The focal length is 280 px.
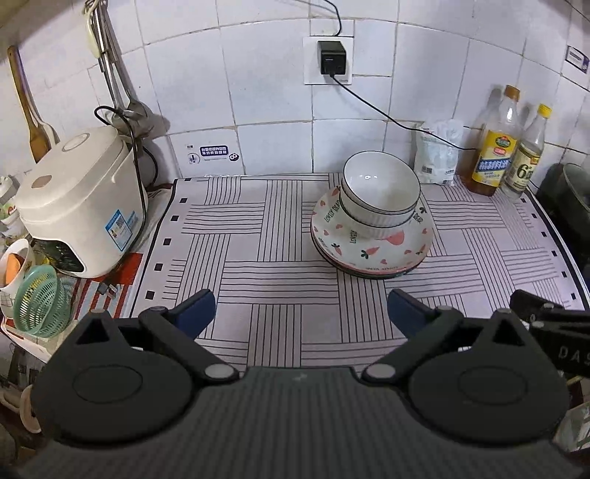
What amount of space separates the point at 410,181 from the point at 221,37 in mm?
392

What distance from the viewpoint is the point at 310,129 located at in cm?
51.9

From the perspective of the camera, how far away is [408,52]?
15.29 inches

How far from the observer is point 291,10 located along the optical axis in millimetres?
340

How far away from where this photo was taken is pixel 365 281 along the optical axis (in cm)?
41.1

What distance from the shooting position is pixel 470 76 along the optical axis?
1.324 ft

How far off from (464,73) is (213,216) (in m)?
0.574

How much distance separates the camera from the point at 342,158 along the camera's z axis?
0.568 metres

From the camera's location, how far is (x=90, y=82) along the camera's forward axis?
0.390 m

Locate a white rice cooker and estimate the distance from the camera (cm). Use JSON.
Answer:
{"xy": [77, 206], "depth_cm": 31.5}

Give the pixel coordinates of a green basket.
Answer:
(40, 302)

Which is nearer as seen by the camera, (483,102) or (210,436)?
(210,436)

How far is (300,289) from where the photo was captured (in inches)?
16.07

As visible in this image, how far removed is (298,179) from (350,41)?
0.985 feet

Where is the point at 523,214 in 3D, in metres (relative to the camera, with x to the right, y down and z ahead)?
(0.532, -0.036, 0.490)

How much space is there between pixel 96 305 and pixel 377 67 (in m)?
0.661

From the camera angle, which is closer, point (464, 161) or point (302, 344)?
point (302, 344)

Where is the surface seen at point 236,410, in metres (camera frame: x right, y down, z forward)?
(-0.013, 0.038, 0.048)

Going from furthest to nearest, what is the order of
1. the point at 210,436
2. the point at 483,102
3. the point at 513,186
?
1. the point at 513,186
2. the point at 483,102
3. the point at 210,436
